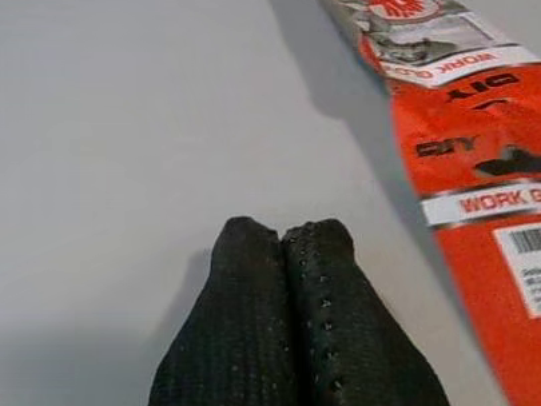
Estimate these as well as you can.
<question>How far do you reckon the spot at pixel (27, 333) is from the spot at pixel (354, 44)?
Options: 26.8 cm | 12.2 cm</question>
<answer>12.2 cm</answer>
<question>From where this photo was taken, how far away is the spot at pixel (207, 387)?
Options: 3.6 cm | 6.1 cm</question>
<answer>6.1 cm</answer>
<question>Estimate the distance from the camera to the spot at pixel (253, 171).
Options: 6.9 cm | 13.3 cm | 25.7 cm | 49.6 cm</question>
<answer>13.3 cm</answer>
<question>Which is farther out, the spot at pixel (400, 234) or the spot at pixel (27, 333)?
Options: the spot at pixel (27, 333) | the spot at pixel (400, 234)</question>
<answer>the spot at pixel (400, 234)</answer>
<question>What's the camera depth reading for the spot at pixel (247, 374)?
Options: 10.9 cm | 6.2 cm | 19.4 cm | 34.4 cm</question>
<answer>6.2 cm</answer>
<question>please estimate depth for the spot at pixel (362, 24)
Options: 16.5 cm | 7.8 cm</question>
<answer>16.5 cm</answer>
